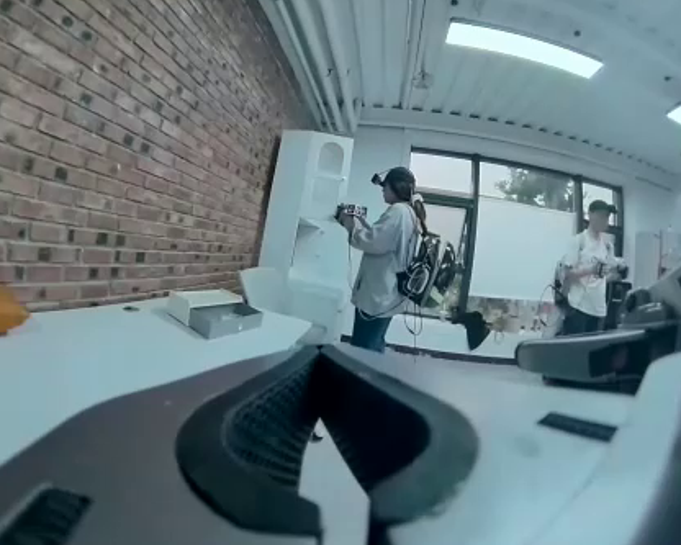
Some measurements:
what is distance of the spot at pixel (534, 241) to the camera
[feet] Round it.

The photo places the spot at pixel (534, 241) at a depth of 10ft.

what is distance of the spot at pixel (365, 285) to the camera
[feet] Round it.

The photo places the spot at pixel (365, 285) at a depth of 5ft.

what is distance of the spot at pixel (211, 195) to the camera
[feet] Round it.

The photo places the spot at pixel (211, 195) at a depth of 4ft.

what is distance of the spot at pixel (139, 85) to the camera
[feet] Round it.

The photo places the spot at pixel (139, 85) at a depth of 2ft.

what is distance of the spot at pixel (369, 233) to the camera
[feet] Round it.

The photo places the spot at pixel (369, 233) at a depth of 5ft.

